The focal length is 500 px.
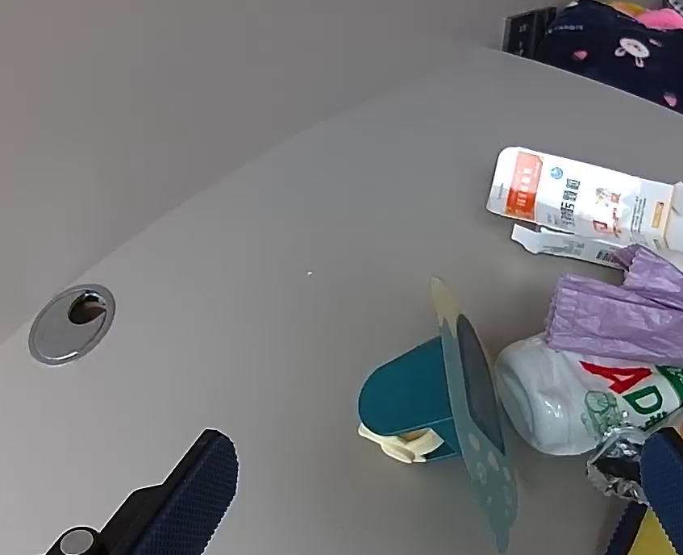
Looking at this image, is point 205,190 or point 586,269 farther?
point 205,190

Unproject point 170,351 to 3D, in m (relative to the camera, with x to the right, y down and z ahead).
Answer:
(-0.095, 0.038, 0.259)

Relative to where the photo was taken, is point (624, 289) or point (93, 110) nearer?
point (624, 289)

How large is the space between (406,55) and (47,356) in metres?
0.43

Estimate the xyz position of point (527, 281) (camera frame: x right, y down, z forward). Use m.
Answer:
(0.109, 0.002, 0.278)

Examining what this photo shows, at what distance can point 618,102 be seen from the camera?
475mm

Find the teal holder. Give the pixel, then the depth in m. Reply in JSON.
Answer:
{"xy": [408, 400], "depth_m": 0.182}

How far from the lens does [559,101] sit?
18.50 inches

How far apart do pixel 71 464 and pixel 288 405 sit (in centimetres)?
12.0

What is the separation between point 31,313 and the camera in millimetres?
286

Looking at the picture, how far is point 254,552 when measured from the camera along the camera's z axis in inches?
7.06

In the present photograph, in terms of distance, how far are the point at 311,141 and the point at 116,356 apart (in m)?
0.24

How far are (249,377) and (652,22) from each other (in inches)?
30.97

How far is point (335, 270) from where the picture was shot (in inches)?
11.64

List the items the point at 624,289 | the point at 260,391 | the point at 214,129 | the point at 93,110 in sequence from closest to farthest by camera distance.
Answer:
the point at 624,289 → the point at 260,391 → the point at 93,110 → the point at 214,129

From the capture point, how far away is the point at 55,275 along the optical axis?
293 millimetres

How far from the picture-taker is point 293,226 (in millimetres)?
329

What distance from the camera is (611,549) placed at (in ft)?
0.50
